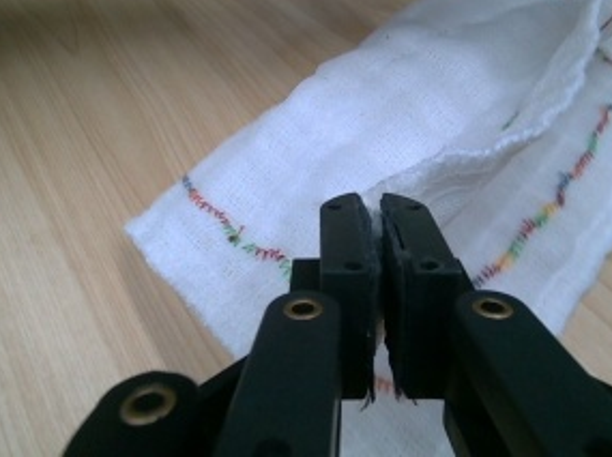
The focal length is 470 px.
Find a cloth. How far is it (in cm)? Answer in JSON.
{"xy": [499, 112], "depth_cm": 21.8}
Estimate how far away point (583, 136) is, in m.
0.225
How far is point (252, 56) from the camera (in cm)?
23.4
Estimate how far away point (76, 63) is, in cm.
22.1
